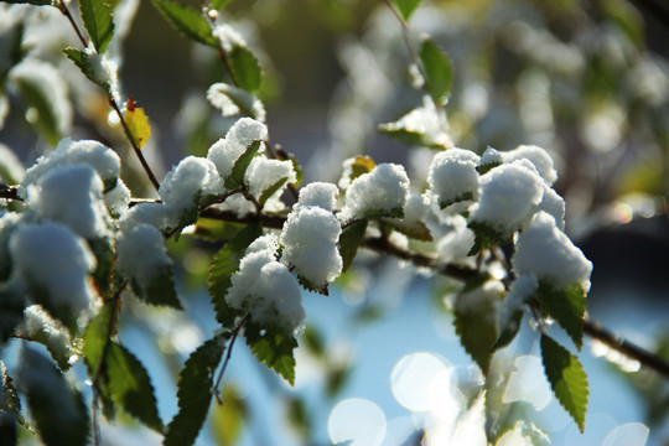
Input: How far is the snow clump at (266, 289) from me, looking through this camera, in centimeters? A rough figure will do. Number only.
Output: 24
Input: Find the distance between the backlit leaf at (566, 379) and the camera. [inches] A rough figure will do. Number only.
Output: 10
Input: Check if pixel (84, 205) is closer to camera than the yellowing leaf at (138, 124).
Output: Yep.
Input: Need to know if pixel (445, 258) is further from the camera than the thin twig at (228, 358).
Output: Yep.
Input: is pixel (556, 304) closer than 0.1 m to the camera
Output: Nope.
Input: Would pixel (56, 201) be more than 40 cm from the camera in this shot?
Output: Nope.
